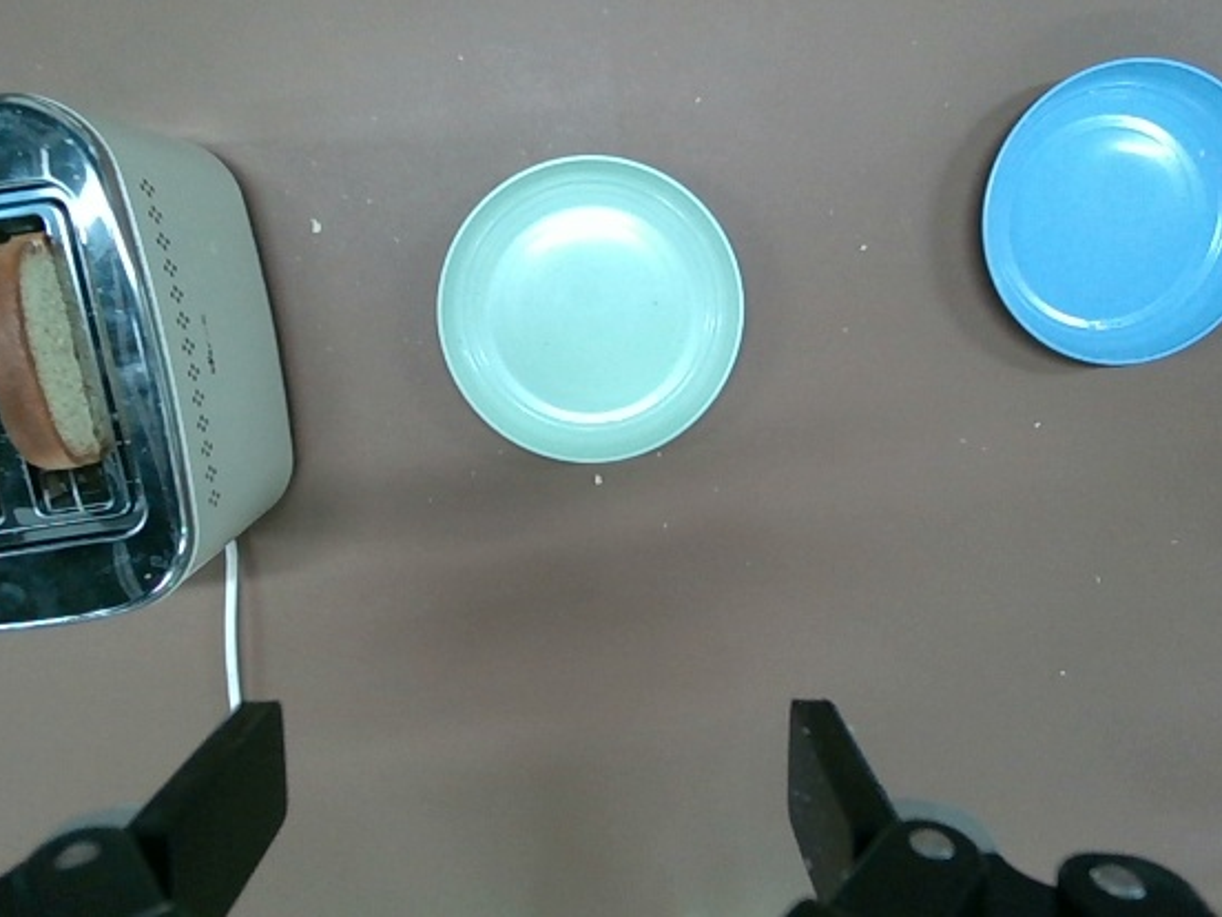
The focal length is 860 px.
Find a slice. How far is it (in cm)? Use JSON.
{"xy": [34, 335], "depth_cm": 35.5}
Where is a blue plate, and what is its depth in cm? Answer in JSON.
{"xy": [1130, 198], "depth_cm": 57.0}
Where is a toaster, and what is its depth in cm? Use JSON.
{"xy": [18, 550], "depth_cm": 40.7}
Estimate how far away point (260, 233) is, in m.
0.563
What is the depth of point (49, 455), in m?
0.368
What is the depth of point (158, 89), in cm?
54.6
